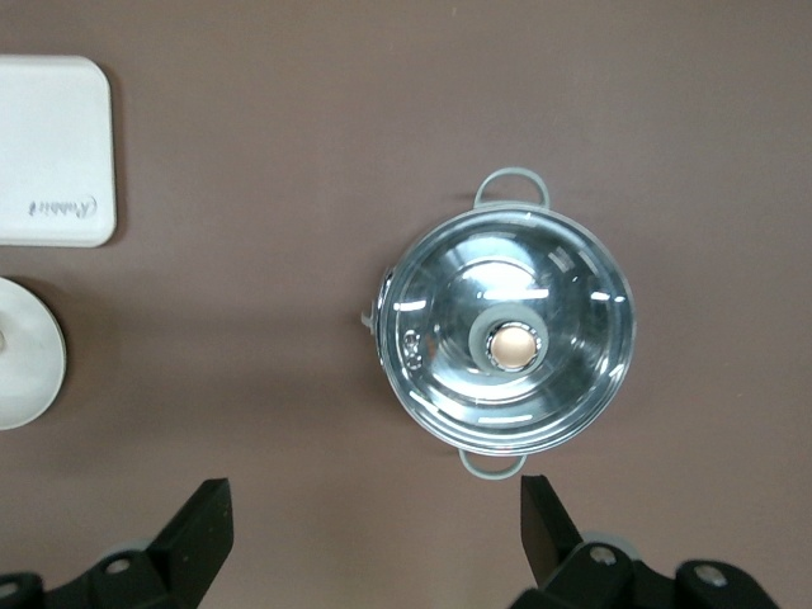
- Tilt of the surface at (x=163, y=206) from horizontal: 0°
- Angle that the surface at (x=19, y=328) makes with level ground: 4°
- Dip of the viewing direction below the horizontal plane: 82°
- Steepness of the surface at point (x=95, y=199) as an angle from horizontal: 1°
